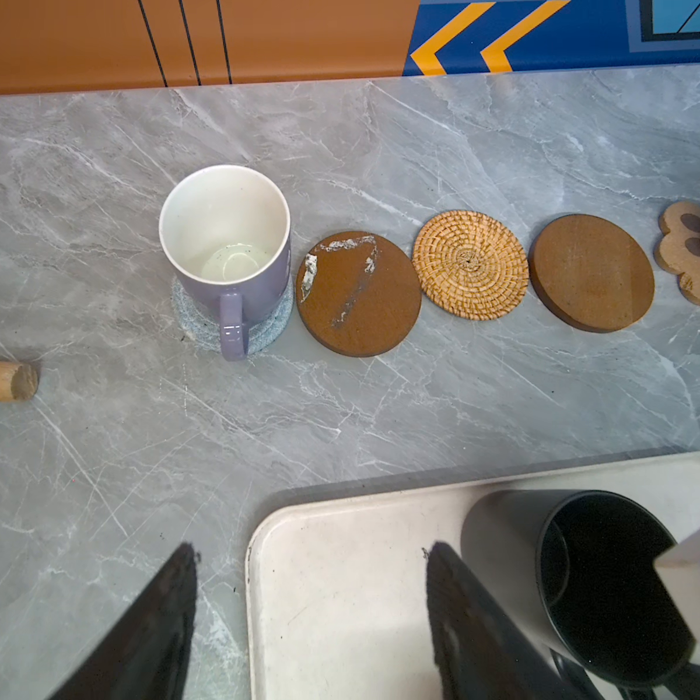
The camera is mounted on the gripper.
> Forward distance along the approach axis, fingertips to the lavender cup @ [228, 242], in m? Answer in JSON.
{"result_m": 0.276}
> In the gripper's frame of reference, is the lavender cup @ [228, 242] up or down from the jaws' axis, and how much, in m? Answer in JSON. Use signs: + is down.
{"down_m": -0.008}
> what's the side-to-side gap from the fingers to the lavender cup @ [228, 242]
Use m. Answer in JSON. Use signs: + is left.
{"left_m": 0.075}
